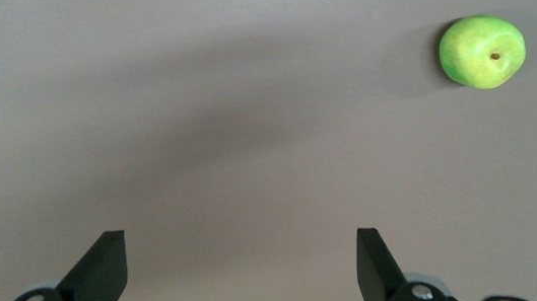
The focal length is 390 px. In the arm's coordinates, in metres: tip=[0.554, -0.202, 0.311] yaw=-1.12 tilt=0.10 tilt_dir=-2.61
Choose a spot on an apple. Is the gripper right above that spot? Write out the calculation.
Apple: at (482, 51)
Spot straight below the gripper: (253, 86)
Error right in the image ~ 0.240 m
Error up in the image ~ 0.047 m
Image right, in the arm's axes = (cos(yaw), sin(yaw)) = (cos(-1.12), sin(-1.12)) = (0.436, -0.900)
Image up, in the arm's axes = (-sin(yaw), cos(yaw)) = (0.900, 0.436)
Move = error right * image right + error up * image up = 0.240 * (0.436, -0.900) + 0.047 * (0.900, 0.436) = (0.147, -0.196) m
Goal = tip + move = (0.554, -0.202) + (0.147, -0.196) = (0.701, -0.398) m
Distance to move = sqrt(0.147**2 + (-0.196)**2) = 0.245 m
Lined up (within 0.02 m)? 0.245 >= 0.02, so no
